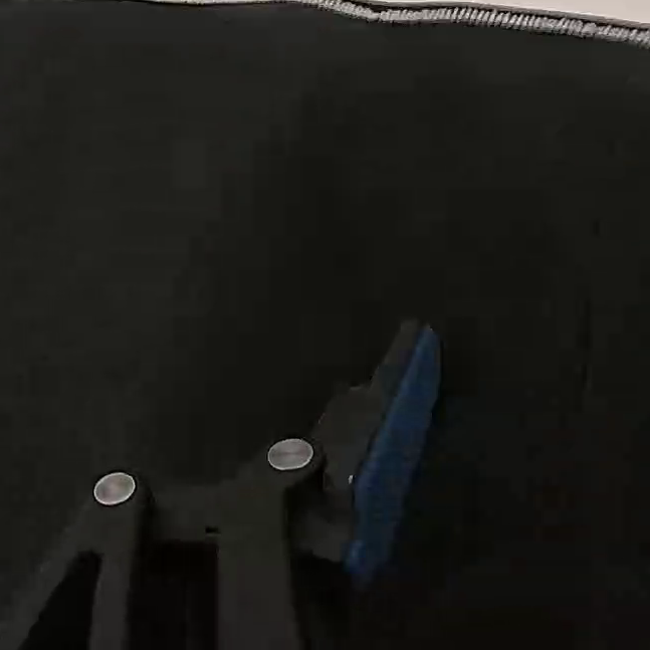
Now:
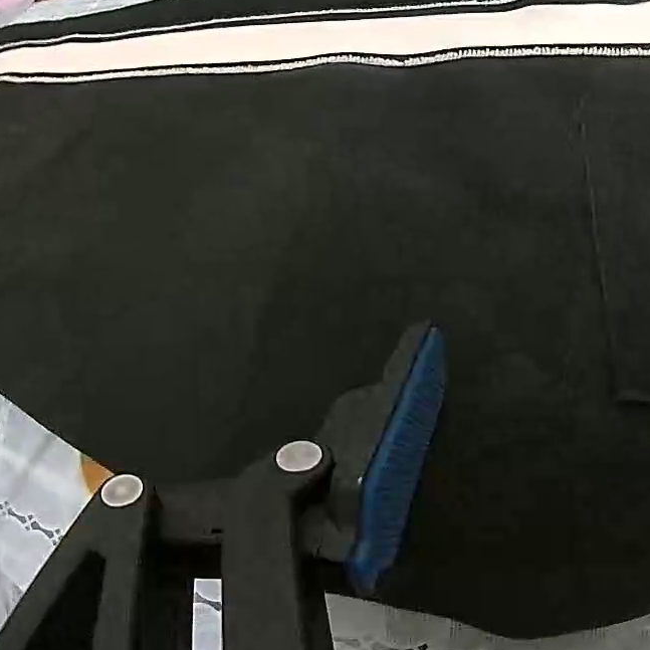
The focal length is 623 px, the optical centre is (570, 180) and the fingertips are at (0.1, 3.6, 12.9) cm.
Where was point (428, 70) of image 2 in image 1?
[409, 30]
